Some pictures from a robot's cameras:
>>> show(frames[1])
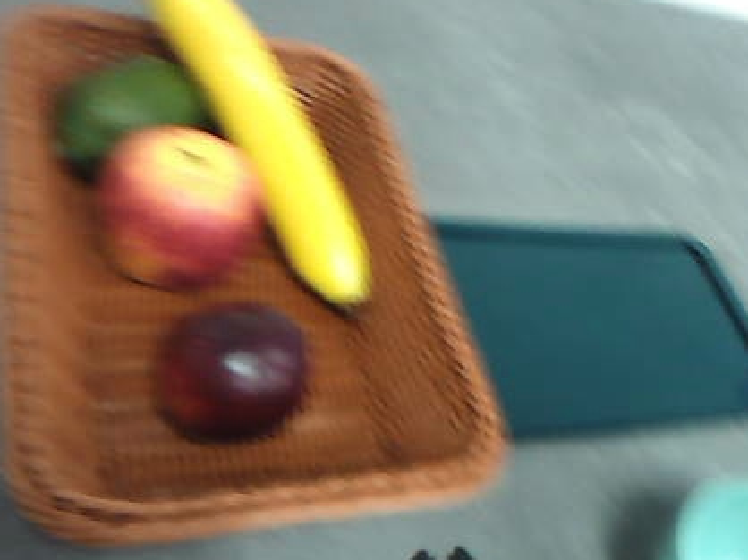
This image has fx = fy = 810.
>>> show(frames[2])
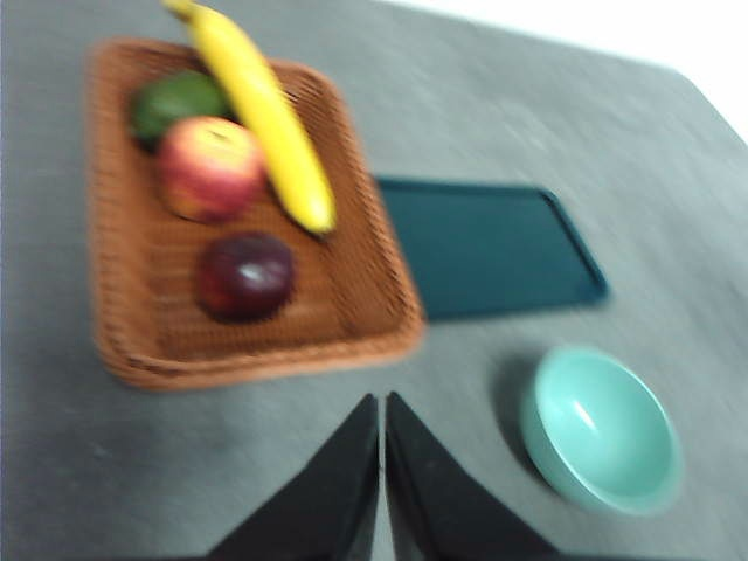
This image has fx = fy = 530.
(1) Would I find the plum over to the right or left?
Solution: left
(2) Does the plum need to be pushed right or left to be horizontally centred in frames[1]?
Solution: right
